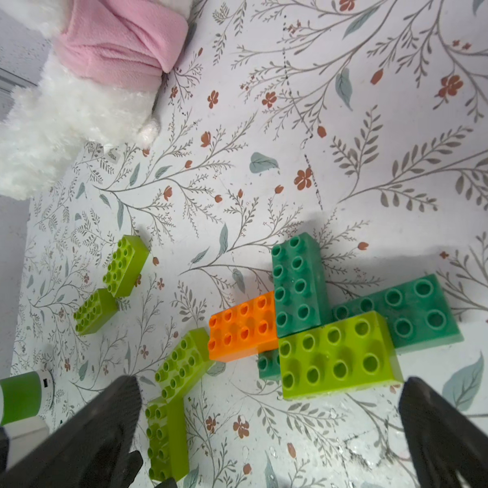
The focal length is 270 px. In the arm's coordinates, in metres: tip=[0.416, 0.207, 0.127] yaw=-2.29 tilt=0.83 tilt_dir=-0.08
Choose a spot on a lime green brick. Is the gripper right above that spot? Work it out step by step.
Lime green brick: at (339, 356)
Spot straight below the gripper: (334, 358)
Gap right in the image ≈ 0.002 m
Gap up in the image ≈ 0.001 m
Image right, in the arm's axes = (cos(yaw), sin(yaw)) = (cos(-2.29), sin(-2.29)) = (-0.659, -0.752)
Image up, in the arm's axes = (-sin(yaw), cos(yaw)) = (0.752, -0.659)
Move = gap right * image right + gap up * image up = 0.002 * (-0.659, -0.752) + 0.001 * (0.752, -0.659) = (-0.001, -0.002) m
Goal = tip + move = (0.416, 0.207) + (-0.001, -0.002) = (0.415, 0.205) m
Length of the move = sqrt((-0.001)^2 + (-0.002)^2) = 0.002 m
Lined up (within 0.02 m)? 0.002 < 0.02, so yes
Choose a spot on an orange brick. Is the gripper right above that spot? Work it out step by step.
Orange brick: at (242, 326)
Spot straight below the gripper: (334, 358)
Gap right in the image ≈ -0.075 m
Gap up in the image ≈ 0.009 m
Image right, in the arm's axes = (cos(yaw), sin(yaw)) = (cos(-2.29), sin(-2.29)) = (-0.659, -0.752)
Image up, in the arm's axes = (-sin(yaw), cos(yaw)) = (0.752, -0.659)
Move = gap right * image right + gap up * image up = -0.075 * (-0.659, -0.752) + 0.009 * (0.752, -0.659) = (0.056, 0.050) m
Goal = tip + move = (0.416, 0.207) + (0.056, 0.050) = (0.472, 0.257) m
Length of the move = sqrt(0.056^2 + 0.050^2) = 0.075 m
Lined up (within 0.02 m)? 0.075 >= 0.02, so no
